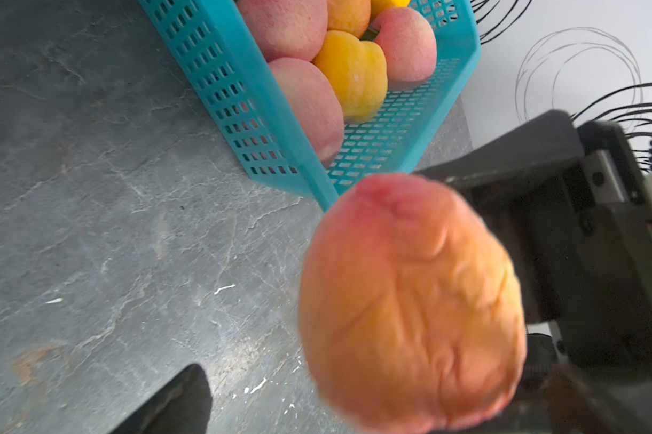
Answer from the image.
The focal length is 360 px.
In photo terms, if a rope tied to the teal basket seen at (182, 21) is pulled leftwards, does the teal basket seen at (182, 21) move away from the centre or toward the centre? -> Away from the centre
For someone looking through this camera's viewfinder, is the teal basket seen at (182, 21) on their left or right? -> Left
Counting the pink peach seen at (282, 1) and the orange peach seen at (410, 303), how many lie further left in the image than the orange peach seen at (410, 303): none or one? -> One
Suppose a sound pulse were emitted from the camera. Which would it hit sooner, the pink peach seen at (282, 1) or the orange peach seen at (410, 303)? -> The orange peach
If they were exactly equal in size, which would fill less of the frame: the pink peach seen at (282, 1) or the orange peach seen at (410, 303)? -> The pink peach
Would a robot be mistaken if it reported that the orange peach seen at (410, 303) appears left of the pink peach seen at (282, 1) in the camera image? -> Yes
